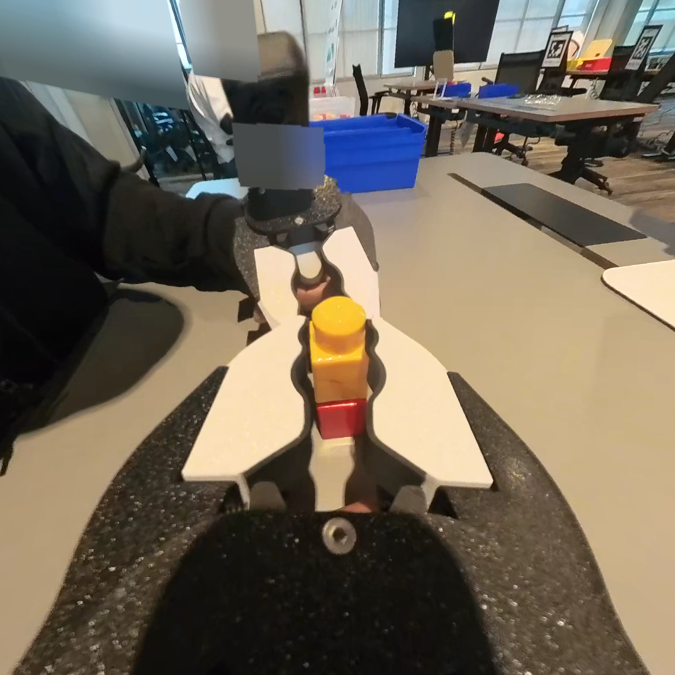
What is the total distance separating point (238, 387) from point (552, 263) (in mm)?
401

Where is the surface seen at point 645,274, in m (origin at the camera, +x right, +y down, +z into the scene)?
(0.335, -0.069, 0.308)

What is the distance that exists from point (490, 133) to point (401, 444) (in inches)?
140.82

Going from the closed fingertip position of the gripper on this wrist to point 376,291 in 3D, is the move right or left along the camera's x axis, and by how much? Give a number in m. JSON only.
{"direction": "right", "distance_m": 0.026}

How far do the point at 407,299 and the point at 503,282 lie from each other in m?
0.11

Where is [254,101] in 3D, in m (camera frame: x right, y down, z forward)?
(-0.043, -0.122, 0.147)

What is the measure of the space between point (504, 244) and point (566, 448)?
0.29m

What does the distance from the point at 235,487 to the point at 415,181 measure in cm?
63.5

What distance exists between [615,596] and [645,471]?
0.08 metres

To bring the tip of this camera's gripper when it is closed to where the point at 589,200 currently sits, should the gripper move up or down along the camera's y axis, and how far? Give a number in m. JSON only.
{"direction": "up", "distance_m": 0.218}

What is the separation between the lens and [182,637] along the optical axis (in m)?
0.04

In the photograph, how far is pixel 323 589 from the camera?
0.04 m

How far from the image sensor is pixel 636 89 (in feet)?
10.09

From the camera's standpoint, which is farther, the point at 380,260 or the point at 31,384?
the point at 380,260

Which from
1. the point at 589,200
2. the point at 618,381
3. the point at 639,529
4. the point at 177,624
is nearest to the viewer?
the point at 177,624

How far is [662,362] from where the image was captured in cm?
22.7

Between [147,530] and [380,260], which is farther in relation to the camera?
[380,260]

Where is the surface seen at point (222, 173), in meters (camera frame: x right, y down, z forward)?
(-0.700, -0.999, 1.722)

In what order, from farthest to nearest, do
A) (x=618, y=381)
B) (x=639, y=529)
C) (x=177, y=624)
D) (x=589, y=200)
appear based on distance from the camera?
1. (x=589, y=200)
2. (x=618, y=381)
3. (x=639, y=529)
4. (x=177, y=624)

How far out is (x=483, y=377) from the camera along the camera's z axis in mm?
226

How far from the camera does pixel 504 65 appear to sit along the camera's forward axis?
316.4 cm

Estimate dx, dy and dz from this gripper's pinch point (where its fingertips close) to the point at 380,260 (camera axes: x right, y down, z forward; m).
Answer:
(0.057, -0.091, 0.230)

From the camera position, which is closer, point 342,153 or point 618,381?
point 618,381

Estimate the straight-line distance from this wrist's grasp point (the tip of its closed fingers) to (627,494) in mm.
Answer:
195

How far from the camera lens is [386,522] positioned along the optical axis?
0.165ft

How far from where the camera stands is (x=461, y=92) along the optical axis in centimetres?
307.9

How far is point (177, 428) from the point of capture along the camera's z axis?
7.1 cm
